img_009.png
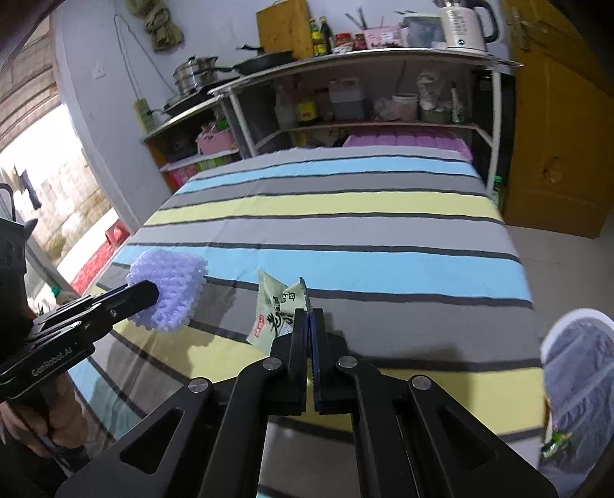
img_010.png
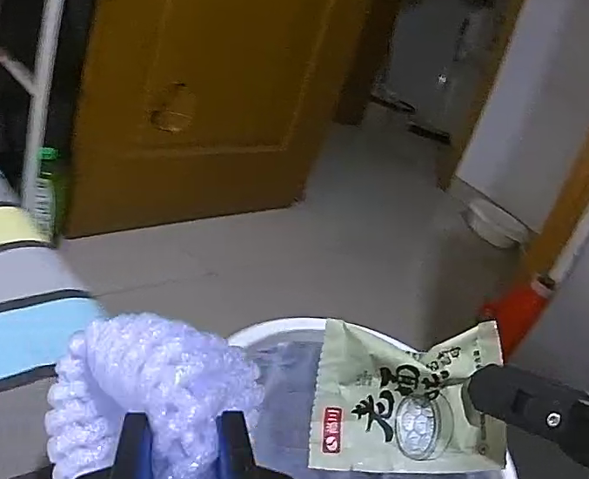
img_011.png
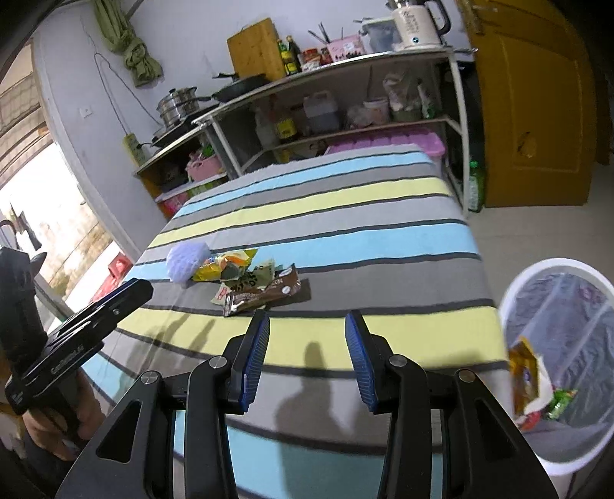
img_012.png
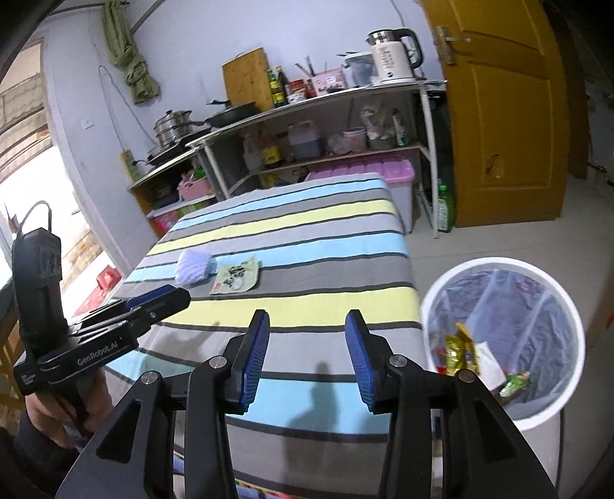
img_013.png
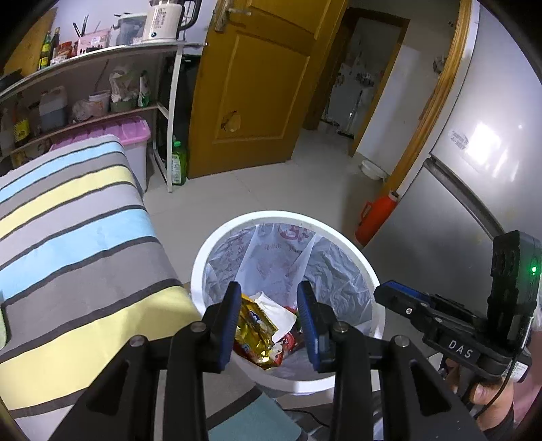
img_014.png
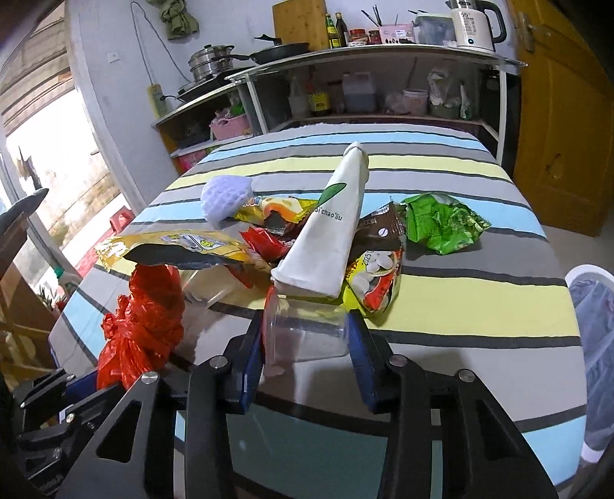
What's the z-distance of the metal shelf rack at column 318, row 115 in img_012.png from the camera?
117.5 cm.
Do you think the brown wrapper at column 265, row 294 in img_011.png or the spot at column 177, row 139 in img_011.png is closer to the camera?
Going with the brown wrapper at column 265, row 294 in img_011.png.
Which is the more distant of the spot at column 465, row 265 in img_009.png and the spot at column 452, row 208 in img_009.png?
The spot at column 452, row 208 in img_009.png is further.
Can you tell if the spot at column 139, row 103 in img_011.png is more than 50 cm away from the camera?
Yep.
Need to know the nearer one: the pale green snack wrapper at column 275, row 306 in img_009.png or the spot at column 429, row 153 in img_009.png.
The pale green snack wrapper at column 275, row 306 in img_009.png is nearer the lens.
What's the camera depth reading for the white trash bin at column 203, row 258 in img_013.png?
Approximately 22.2 cm.
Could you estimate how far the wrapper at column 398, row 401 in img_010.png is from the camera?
Roughly 19.8 cm from the viewpoint.
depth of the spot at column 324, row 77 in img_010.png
It's 151.4 cm away.
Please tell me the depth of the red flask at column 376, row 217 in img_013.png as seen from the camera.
Its depth is about 91.9 cm.
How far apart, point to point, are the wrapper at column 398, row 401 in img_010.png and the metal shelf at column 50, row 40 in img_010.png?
About 87.6 cm apart.
